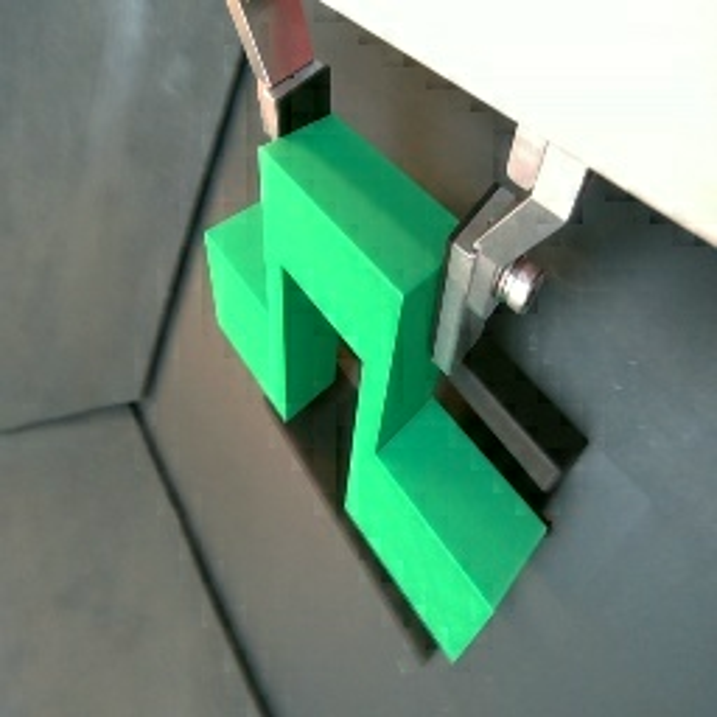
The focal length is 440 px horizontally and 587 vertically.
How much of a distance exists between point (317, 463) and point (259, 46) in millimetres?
134

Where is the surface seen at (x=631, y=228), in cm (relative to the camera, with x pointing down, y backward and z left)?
(-3.5, -15.7, -10.2)

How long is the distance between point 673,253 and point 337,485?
5.83 inches

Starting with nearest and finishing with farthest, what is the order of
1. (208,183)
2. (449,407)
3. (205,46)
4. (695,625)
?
(695,625), (449,407), (205,46), (208,183)

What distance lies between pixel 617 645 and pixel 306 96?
18.6 centimetres

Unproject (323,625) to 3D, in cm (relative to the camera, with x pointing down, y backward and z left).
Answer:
(11.8, -25.5, 1.6)

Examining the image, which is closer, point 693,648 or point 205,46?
point 693,648

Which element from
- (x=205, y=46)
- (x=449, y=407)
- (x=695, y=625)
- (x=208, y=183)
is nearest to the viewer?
(x=695, y=625)

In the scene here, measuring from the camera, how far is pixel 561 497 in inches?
6.83

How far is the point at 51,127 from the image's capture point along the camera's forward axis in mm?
300

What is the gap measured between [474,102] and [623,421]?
0.386 feet

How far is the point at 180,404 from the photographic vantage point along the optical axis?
34.7 centimetres

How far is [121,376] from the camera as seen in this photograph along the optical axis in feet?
1.196

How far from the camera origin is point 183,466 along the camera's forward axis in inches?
13.61

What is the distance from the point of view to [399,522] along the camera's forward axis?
6.08 inches

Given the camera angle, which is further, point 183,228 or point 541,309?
point 183,228

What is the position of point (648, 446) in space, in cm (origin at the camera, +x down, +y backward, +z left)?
(2.4, -15.5, -10.7)

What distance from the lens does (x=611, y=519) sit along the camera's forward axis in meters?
0.163

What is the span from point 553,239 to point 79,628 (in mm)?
358

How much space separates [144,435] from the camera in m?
0.377

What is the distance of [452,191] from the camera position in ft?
0.659

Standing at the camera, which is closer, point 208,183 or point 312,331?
point 312,331

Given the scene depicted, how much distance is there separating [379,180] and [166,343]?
0.910 feet
